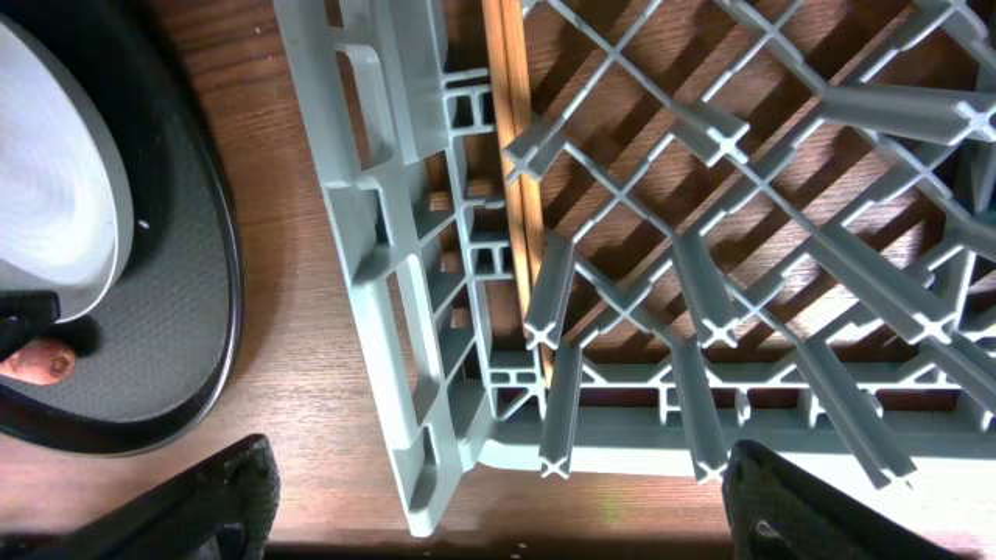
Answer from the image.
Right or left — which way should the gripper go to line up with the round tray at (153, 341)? left
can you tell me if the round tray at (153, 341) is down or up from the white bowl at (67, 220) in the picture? down
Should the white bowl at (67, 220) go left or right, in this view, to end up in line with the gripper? right
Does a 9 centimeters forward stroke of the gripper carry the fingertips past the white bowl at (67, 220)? no
